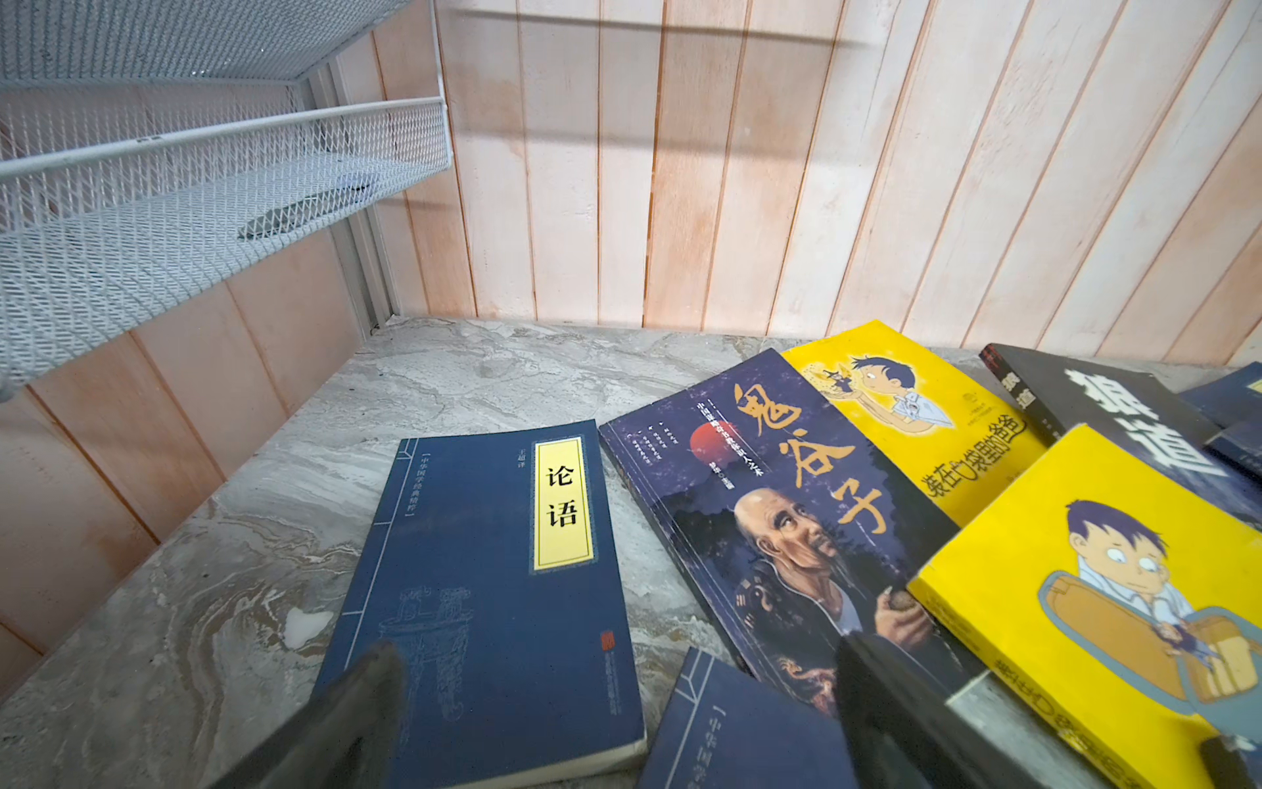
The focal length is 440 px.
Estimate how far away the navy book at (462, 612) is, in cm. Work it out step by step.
True span ≈ 12.8 cm
Opposite edges: (334, 632), (621, 588)
Span in the image = √((621 − 334)² + (632 − 588)²) = 290 px
Distance from the camera = focal length × true span / span in the image = 440 × 12.8 / 290 = 19.4 cm
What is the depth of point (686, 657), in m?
0.188
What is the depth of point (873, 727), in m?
0.082
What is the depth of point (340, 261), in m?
0.430
